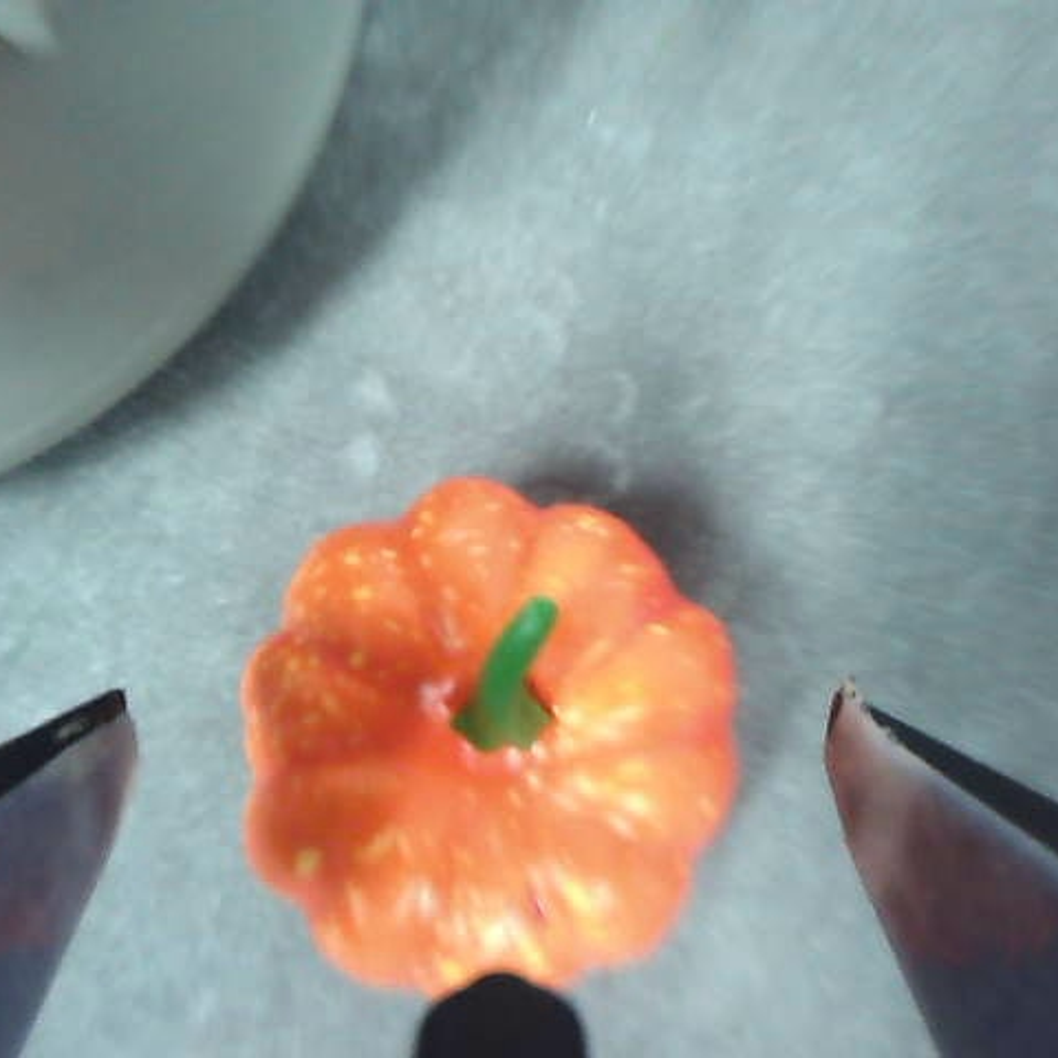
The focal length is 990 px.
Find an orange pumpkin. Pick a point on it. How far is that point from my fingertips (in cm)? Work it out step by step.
Where the fingertips would meet: pixel (483, 717), depth ≈ 13.4 cm
Orange pumpkin: pixel (494, 781), depth ≈ 14.6 cm
Forward = object depth − fingertip depth = 14.6 − 13.4 = 1.2 cm
Right of the fingertips ≈ 0.2 cm
Down from the fingertips ≈ 1.2 cm
Straight-line distance = √(forward² + right² + down²) = √(1.2² + 0.2² + 1.2²) = 1.7 cm
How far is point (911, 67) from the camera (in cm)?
21.5
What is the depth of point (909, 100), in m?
0.214
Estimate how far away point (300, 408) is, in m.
0.216
